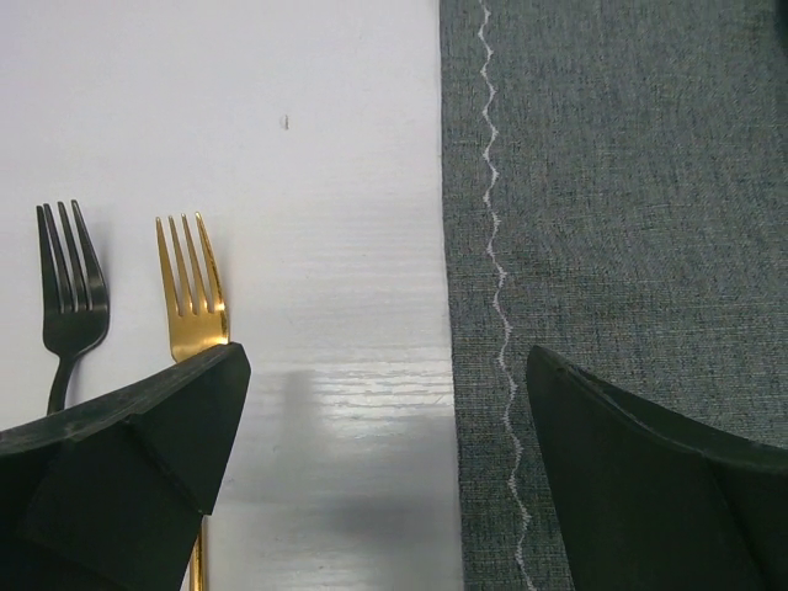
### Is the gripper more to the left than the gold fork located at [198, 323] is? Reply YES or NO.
NO

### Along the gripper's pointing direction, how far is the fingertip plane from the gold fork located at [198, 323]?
That'd be 3.0 centimeters.

